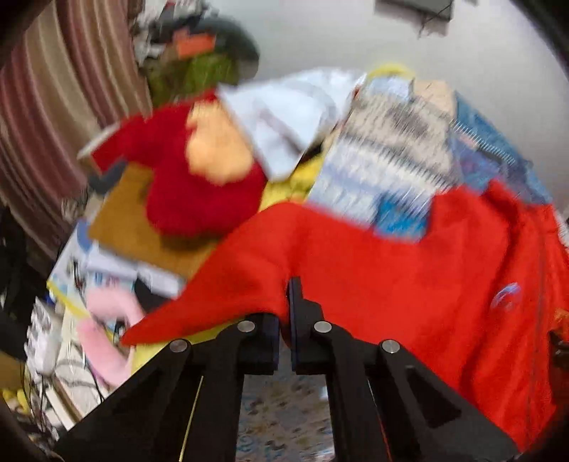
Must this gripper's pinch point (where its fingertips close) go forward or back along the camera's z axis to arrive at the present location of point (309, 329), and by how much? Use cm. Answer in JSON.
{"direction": "back", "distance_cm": 5.0}

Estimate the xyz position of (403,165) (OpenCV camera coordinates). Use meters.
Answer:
(0.189, -0.102, 0.303)

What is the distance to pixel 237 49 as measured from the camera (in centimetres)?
96.0

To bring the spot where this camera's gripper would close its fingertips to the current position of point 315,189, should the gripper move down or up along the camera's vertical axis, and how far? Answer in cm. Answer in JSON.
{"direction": "up", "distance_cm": 8.0}

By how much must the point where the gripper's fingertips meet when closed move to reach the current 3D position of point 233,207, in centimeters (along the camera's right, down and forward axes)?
(-6.6, -6.2, 14.5)

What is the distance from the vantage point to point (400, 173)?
292 millimetres

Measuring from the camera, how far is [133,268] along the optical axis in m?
0.311

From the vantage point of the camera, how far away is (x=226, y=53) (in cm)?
97.6

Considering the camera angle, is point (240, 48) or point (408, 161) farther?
point (240, 48)

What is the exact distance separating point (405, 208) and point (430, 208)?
0.140 feet

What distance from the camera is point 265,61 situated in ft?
3.638

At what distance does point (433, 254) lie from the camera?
204 millimetres

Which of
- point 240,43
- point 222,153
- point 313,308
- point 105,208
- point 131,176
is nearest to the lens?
point 313,308

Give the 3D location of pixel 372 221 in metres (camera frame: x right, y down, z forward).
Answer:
(0.099, -0.008, 0.234)

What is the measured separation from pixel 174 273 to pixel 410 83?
695 mm

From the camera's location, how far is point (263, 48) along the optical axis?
3.390ft

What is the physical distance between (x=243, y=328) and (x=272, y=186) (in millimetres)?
254

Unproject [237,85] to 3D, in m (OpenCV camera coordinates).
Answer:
(-0.334, -1.009, 1.272)

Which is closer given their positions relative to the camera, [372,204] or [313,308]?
[313,308]

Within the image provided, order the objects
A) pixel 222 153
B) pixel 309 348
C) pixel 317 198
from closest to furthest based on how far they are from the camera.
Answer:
pixel 309 348, pixel 317 198, pixel 222 153

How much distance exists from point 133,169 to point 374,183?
1.617 feet

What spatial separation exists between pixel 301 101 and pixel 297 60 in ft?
3.397

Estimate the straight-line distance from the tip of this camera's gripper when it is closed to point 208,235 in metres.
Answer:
0.203

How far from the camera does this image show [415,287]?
18.2 centimetres

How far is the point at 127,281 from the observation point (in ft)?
1.008

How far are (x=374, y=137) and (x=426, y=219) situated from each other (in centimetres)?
17.7

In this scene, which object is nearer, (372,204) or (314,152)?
(372,204)
